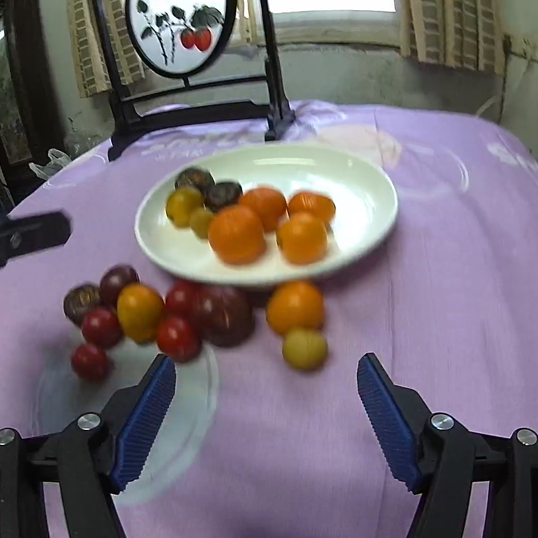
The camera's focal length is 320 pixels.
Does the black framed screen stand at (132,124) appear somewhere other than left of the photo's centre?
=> No
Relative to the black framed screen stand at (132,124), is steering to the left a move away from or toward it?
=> Toward
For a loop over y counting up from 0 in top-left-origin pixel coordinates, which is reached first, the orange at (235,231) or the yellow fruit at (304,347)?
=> The orange
